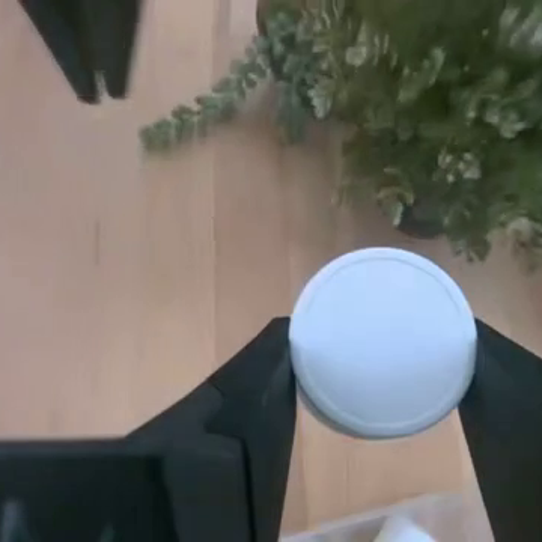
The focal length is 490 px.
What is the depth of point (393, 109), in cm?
18.4
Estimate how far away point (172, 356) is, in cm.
29.3
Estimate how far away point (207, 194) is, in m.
0.333
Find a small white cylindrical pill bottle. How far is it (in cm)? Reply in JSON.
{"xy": [384, 345], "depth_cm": 9.0}
